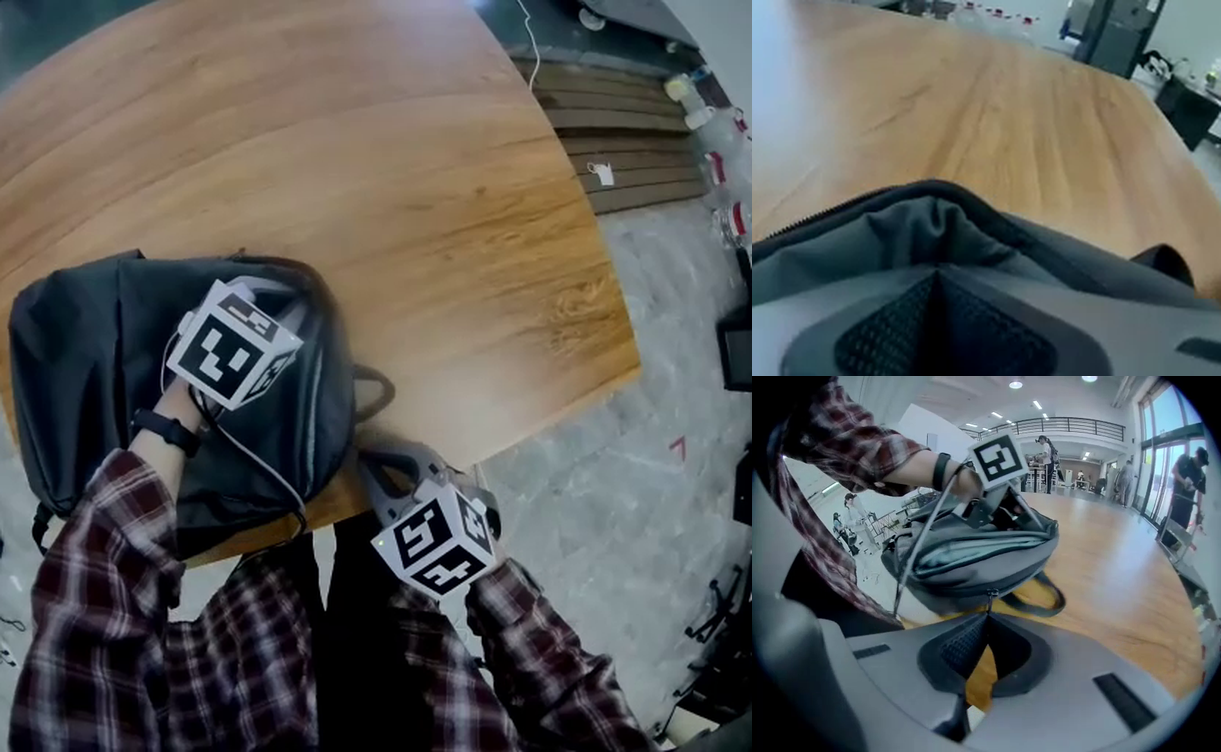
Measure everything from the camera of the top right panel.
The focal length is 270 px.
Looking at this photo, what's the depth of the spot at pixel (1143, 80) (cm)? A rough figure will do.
It's 242 cm away.

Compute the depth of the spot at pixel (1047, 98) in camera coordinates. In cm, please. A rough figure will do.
33 cm, roughly.

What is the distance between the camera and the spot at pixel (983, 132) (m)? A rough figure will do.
Roughly 0.24 m from the viewpoint.

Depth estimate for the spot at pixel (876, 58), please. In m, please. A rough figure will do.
The spot at pixel (876, 58) sits about 0.29 m away.

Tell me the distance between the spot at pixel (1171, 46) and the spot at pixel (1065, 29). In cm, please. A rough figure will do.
Straight line: 107 cm.

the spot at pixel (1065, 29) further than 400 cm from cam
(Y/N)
N.

